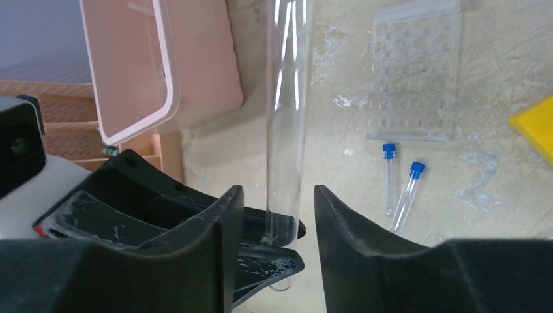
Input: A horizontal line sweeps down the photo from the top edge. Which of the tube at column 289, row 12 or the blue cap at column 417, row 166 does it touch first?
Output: the tube
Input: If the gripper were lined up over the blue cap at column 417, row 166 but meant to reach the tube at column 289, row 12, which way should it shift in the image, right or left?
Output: left
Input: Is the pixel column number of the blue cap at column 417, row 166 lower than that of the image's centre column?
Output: no
